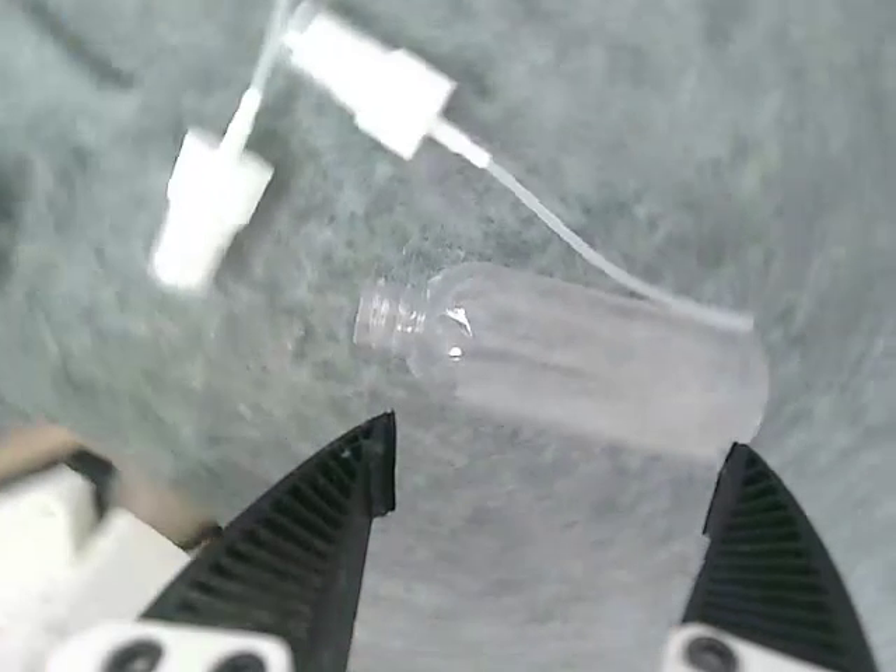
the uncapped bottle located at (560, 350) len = 0.14 m
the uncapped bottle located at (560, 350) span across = 0.05 m
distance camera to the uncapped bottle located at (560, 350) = 0.21 m
